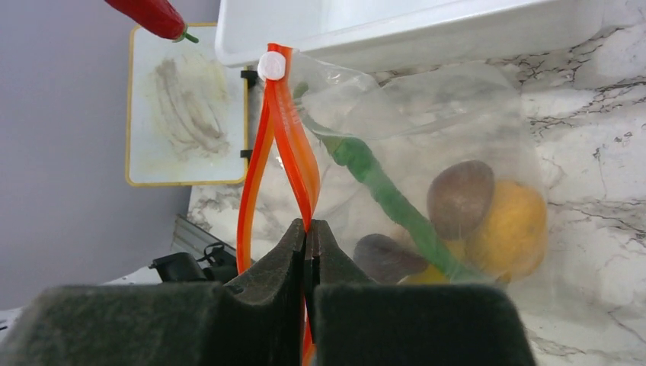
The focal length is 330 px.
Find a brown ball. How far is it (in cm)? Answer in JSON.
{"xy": [458, 198], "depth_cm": 32.4}
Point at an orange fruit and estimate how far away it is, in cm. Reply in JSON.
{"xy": [514, 229], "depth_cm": 28.7}
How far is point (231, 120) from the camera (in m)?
0.583
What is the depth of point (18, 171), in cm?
57.3
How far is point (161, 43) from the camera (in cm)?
59.3
